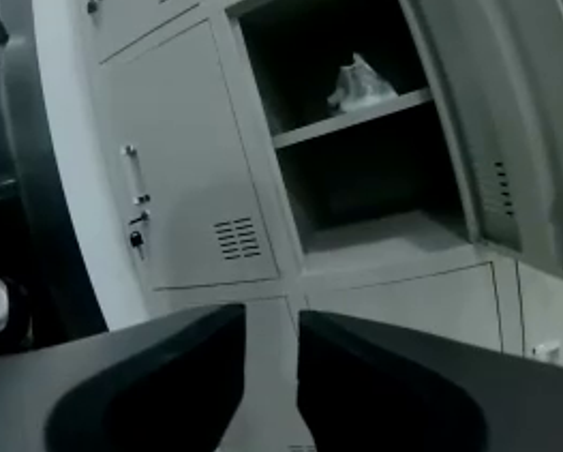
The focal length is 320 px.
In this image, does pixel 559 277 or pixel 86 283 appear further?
pixel 86 283

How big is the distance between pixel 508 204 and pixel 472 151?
0.264 ft

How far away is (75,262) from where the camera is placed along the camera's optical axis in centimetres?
51.2

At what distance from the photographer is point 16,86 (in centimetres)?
41.7

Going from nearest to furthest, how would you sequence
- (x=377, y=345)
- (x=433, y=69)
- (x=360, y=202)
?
(x=377, y=345)
(x=433, y=69)
(x=360, y=202)

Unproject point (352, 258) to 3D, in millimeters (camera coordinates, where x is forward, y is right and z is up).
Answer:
(507, 109, -52)

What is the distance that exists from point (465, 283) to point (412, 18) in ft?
1.173

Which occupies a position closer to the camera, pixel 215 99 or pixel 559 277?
pixel 559 277

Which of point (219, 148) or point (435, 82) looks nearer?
point (435, 82)

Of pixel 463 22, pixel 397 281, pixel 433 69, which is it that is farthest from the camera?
pixel 397 281

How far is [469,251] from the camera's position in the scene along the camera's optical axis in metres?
0.401

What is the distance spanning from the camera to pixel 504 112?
0.252m

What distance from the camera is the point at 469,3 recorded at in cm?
22.4

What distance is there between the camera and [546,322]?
389 mm

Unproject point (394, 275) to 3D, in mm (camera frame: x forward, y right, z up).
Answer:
(443, 156, -71)

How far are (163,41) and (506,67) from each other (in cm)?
49.9

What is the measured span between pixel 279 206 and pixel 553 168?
1.124 feet

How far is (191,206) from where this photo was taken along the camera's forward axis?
53.0 cm

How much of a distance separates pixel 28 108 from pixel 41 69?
9.5cm

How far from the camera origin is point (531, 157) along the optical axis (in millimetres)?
237

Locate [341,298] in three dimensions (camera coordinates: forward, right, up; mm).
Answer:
(481, 87, -108)

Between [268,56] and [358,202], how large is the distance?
16.84 inches

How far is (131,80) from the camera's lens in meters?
0.508
